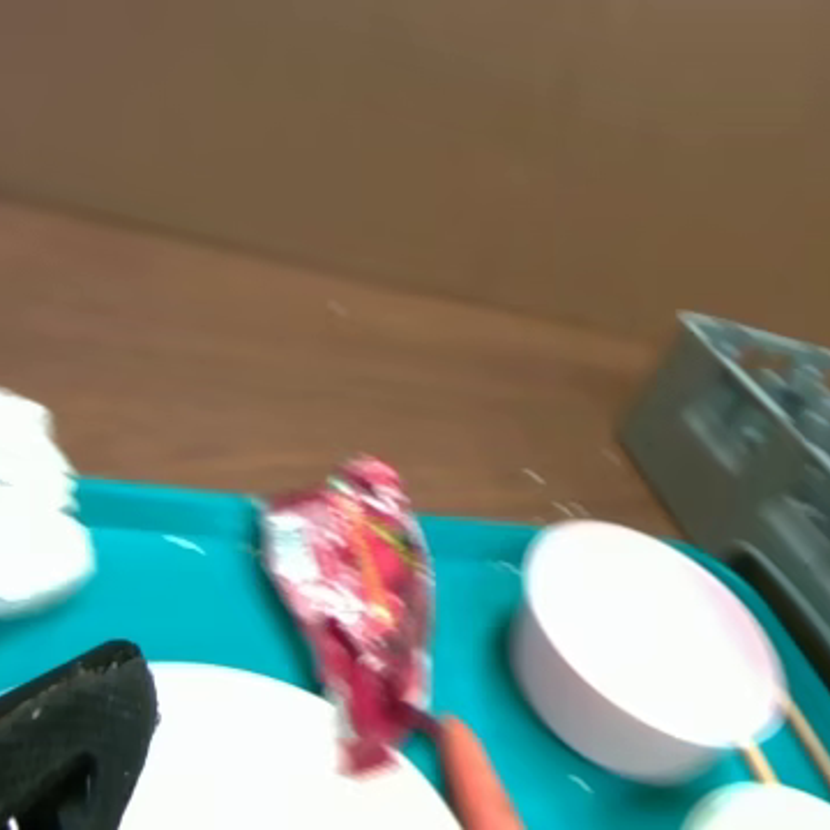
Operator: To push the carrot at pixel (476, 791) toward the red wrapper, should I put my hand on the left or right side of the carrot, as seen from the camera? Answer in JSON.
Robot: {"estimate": "right"}
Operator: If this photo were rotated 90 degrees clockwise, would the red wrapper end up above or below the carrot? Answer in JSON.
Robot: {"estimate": "above"}
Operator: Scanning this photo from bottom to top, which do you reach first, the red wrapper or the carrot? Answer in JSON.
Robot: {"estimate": "the carrot"}
